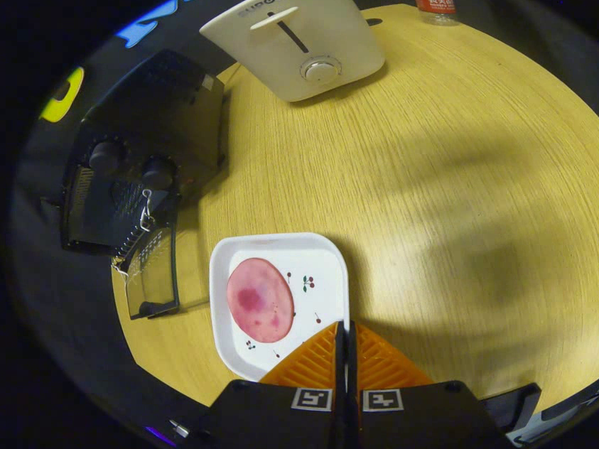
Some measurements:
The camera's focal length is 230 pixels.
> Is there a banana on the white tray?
No, there isn't.
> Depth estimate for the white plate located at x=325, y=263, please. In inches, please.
6.5
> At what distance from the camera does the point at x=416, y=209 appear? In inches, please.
5.5
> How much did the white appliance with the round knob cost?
Can't tell from the photo.
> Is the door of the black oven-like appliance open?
Yes, its door is hanging open.
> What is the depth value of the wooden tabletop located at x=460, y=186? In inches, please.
4.9
